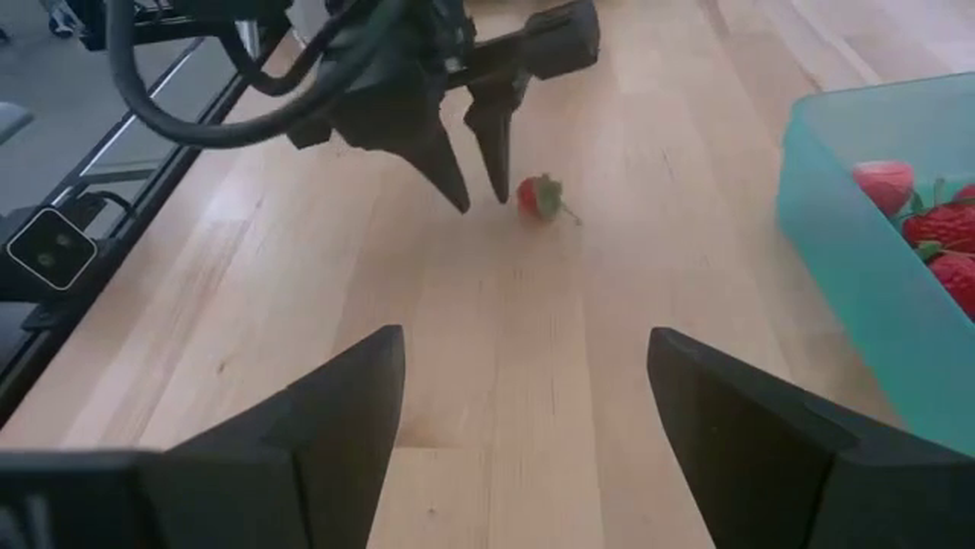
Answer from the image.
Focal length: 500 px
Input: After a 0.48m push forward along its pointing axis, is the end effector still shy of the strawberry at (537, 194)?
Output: No.
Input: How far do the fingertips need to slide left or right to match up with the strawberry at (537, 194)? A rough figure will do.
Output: 0.02m to the right.
